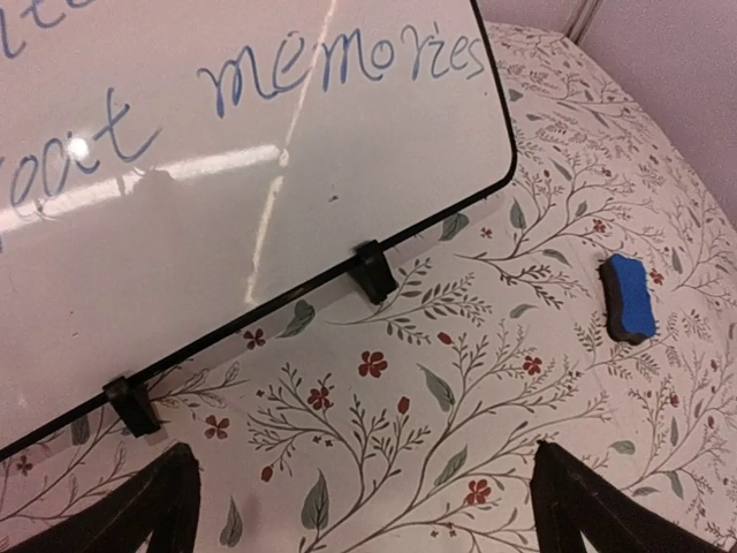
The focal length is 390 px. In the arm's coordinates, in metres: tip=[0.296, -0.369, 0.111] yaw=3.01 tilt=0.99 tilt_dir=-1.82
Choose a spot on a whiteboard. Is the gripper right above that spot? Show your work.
Whiteboard: at (203, 154)
Going straight down, the gripper lands at: (330, 475)
Offset right in the image ≈ -0.072 m
Offset up in the image ≈ 0.128 m
Image right, in the arm's axes = (cos(yaw), sin(yaw)) = (cos(3.01), sin(3.01)) = (-0.991, 0.131)
Image up, in the arm's axes = (-sin(yaw), cos(yaw)) = (-0.131, -0.991)
Move = offset right × image right + offset up × image up = -0.072 × (-0.991, 0.131) + 0.128 × (-0.131, -0.991) = (0.055, -0.136) m
Goal = tip + move = (0.296, -0.369) + (0.055, -0.136) = (0.351, -0.505) m
Length of the move = √(0.055² + (-0.136)²) = 0.147 m
Lined up (within 0.02 m)? 0.147 ≥ 0.02, so no
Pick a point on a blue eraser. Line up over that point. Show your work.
Blue eraser: at (630, 319)
Going straight down, the gripper lands at: (330, 475)
Offset right in the image ≈ 0.210 m
Offset up in the image ≈ 0.089 m
Image right, in the arm's axes = (cos(yaw), sin(yaw)) = (cos(3.01), sin(3.01)) = (-0.991, 0.131)
Image up, in the arm's axes = (-sin(yaw), cos(yaw)) = (-0.131, -0.991)
Move = offset right × image right + offset up × image up = 0.210 × (-0.991, 0.131) + 0.089 × (-0.131, -0.991) = (-0.220, -0.061) m
Goal = tip + move = (0.296, -0.369) + (-0.220, -0.061) = (0.076, -0.430) m
Length of the move = √((-0.220)² + (-0.061)²) = 0.228 m
Already lined up (within 0.02 m)? 0.228 ≥ 0.02, so no
